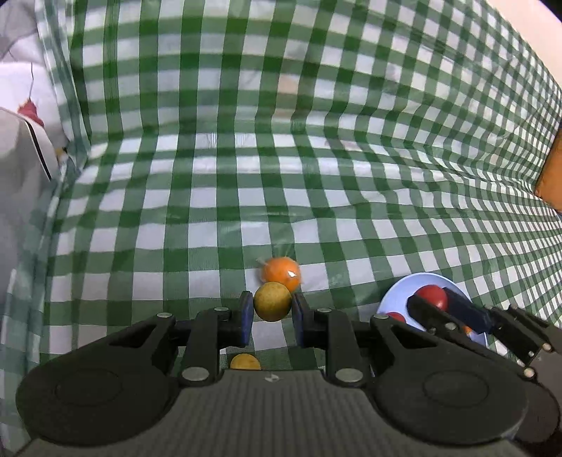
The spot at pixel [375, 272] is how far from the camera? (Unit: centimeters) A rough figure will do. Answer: 30 centimeters.
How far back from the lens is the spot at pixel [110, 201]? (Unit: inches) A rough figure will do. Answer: 11 inches.
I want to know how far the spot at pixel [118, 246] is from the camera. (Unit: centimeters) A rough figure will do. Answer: 26 centimeters.
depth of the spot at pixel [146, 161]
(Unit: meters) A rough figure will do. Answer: 0.33 meters.
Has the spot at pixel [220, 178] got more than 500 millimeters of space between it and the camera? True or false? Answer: False.
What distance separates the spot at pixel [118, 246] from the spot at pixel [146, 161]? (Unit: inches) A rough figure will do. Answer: 6 inches.
